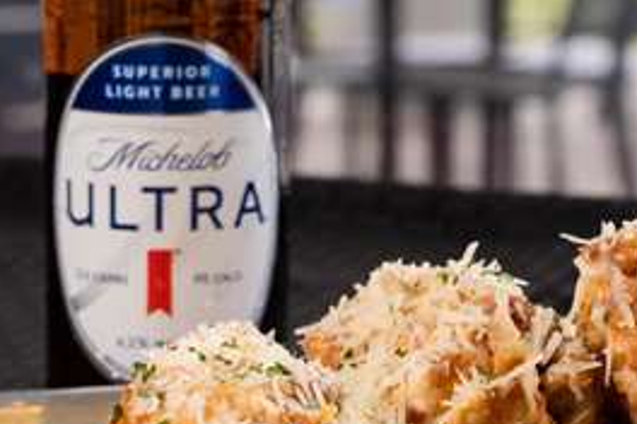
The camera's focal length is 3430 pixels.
Need depth of the bottle label at 162,198 from the camera. [mm] Answer: 911mm
How much deeper does the point at 363,218 sit in the image than the point at 442,405, in mm? Answer: 352mm
How long would a straight line from the bottle label at 162,198 to the point at 141,73 be, in mm? Answer: 34mm
please estimate depth for the point at 244,273
[mm] Answer: 922mm
Q: distance between the point at 442,405 and the point at 363,218, in mm? Answer: 355mm
What depth does the camera see the point at 141,73 at, in mm? Answer: 916mm
